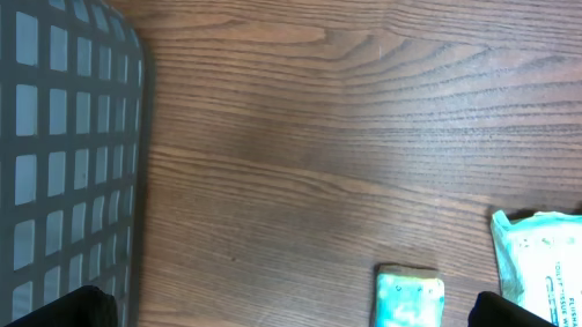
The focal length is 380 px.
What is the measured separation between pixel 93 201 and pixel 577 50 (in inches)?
14.88

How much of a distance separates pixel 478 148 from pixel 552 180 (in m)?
0.063

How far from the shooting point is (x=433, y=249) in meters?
0.323

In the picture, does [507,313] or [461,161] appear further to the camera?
[461,161]

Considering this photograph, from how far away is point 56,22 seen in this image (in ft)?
0.672

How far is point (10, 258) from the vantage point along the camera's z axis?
191 mm

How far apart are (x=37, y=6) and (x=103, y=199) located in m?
0.134

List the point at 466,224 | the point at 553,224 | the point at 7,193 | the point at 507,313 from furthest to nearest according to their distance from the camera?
the point at 466,224, the point at 553,224, the point at 7,193, the point at 507,313

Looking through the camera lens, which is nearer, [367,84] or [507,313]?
[507,313]

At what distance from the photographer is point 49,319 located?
7.3 cm

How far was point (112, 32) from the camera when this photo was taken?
10.40 inches

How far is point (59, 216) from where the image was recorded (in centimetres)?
22.5

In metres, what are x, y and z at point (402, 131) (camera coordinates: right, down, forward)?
(0.093, -0.027, 0.319)

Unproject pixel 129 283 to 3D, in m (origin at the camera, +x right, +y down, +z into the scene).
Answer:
(-0.147, 0.109, 0.335)

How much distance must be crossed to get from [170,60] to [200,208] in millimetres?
140

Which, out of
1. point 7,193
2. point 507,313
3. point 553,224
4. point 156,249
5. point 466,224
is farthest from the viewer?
point 156,249

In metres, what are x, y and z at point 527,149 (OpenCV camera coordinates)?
(0.191, -0.011, 0.303)

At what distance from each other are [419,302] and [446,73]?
0.188m

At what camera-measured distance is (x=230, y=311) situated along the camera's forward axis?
0.361 metres

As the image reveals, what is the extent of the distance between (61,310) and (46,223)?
6.56 inches

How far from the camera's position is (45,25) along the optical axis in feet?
0.648

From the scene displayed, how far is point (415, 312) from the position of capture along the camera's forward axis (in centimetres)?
30.2

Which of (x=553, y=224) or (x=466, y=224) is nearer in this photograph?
(x=553, y=224)
